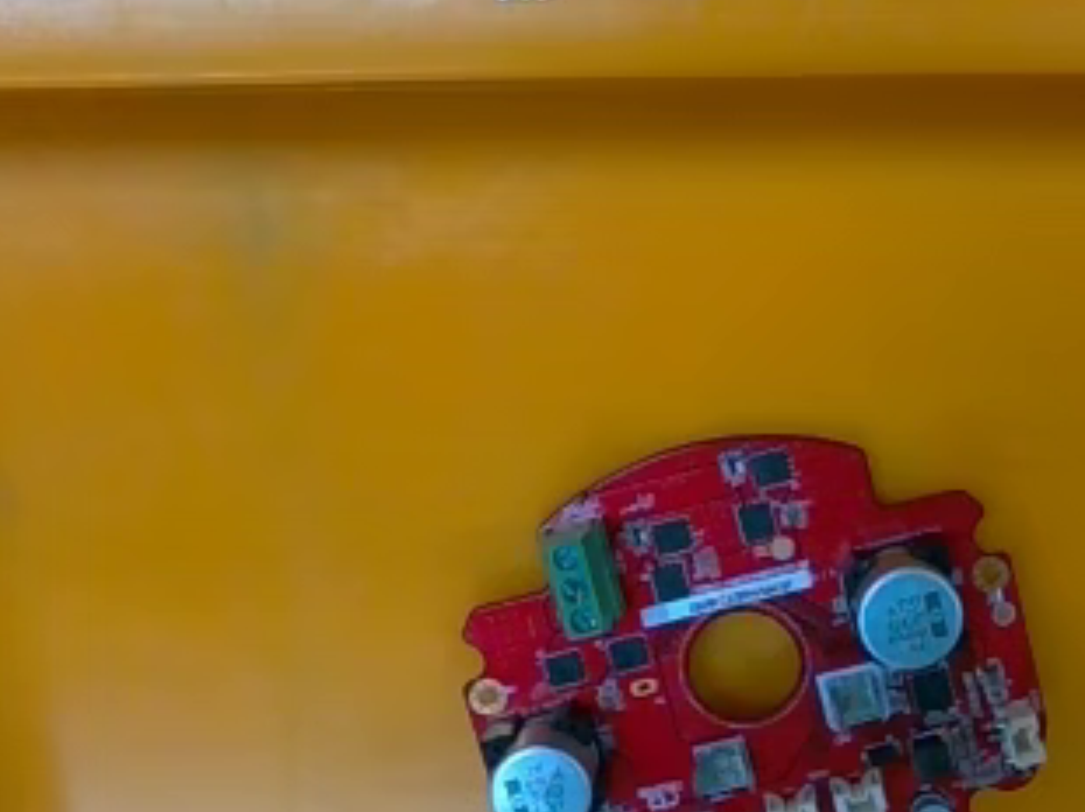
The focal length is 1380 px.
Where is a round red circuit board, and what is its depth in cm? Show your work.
Location: (750, 691)
Endpoints: (490, 768), (1028, 638)
Size in the image = sqrt((1028 - 490)**2 + (768 - 638)**2) = 553 px
Actual size ~ 8.8 cm
Distance from the camera = focal length * actual size / size in the image = 1380 * 8.8 / 553 = 22.0 cm
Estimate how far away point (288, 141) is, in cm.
20.4
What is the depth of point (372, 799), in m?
0.240
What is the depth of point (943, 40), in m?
0.140
